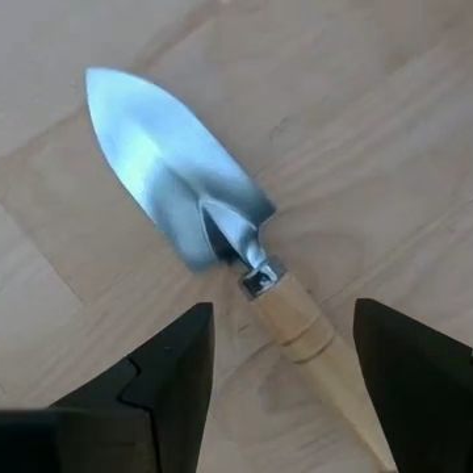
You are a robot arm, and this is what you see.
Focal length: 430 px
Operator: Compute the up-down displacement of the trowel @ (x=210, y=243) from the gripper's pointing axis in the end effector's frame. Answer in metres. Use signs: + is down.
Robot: -0.013
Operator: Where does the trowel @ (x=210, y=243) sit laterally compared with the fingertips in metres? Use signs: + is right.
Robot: -0.019
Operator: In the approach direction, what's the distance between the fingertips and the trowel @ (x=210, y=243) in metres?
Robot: 0.017
